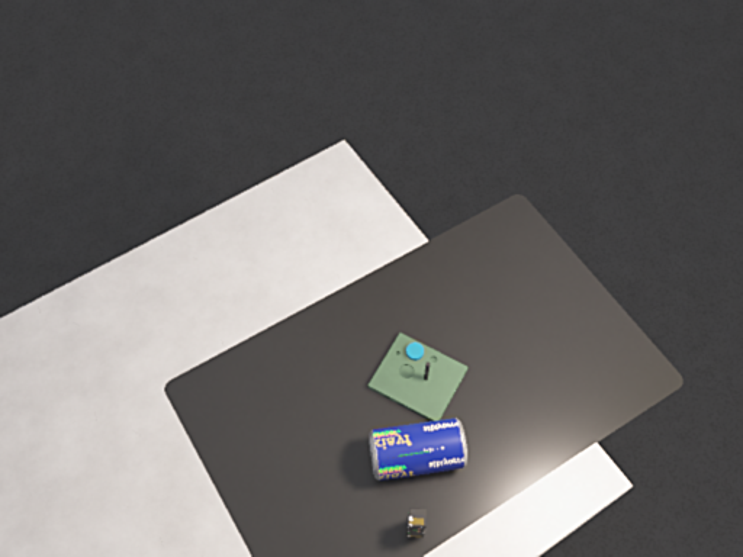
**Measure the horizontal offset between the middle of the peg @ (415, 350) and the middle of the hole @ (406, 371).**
31 mm.

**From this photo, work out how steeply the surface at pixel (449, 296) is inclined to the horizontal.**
0°.

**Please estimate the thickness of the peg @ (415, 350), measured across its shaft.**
25 mm.

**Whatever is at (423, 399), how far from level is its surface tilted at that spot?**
0°.

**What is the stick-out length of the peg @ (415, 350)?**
9 mm.

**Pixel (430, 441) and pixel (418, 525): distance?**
107 mm.

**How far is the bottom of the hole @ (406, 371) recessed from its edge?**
3 mm.

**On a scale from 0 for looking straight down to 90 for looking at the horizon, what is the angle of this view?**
30°.

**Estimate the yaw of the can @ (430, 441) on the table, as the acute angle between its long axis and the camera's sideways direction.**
8°.

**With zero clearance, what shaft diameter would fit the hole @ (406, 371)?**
22 mm.

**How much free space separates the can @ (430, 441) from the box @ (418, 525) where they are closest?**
49 mm.

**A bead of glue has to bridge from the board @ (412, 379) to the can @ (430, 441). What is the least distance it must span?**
13 mm.

